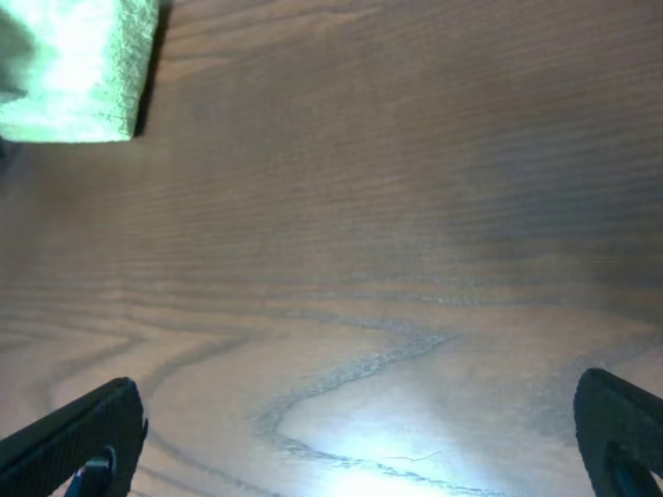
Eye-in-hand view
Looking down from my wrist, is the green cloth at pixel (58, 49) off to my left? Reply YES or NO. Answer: YES
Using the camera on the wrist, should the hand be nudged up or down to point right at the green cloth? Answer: up
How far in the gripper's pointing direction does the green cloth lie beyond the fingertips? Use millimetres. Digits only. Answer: 275
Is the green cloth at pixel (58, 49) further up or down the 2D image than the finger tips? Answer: up
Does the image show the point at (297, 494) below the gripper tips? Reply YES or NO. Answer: YES
